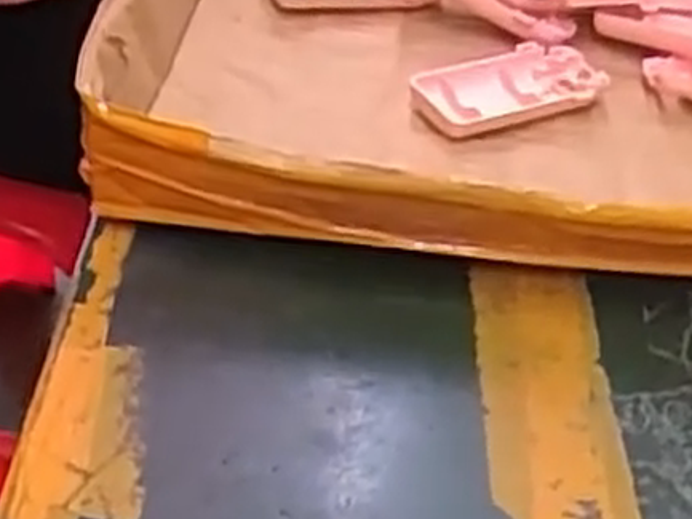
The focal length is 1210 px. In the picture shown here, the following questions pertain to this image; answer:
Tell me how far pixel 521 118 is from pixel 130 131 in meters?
0.189

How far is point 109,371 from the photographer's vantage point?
436 mm

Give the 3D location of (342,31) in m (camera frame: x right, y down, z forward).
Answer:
(-0.001, -0.115, 0.609)

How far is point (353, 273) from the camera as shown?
1.600ft

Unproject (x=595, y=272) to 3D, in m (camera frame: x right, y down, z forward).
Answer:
(0.100, 0.005, 0.478)

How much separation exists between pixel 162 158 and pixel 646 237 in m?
0.185

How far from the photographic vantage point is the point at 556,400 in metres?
0.439

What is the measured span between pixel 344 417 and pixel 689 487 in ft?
0.403

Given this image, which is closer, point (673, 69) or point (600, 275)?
point (600, 275)

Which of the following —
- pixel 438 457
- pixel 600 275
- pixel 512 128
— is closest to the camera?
pixel 438 457

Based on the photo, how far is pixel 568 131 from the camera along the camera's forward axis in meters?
0.562

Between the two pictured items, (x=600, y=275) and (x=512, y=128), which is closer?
(x=600, y=275)

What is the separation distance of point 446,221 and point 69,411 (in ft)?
0.501

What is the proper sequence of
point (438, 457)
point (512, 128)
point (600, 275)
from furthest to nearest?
point (512, 128) > point (600, 275) > point (438, 457)

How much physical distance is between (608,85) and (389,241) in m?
0.167

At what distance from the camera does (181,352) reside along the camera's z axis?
455 millimetres

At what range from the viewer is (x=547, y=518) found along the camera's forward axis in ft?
1.311

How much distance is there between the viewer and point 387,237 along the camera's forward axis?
47.6cm

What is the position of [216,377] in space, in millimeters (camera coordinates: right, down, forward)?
(-46, 43, 446)

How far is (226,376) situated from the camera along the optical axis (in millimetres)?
447

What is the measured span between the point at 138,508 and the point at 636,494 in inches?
6.54

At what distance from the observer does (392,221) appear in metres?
0.467
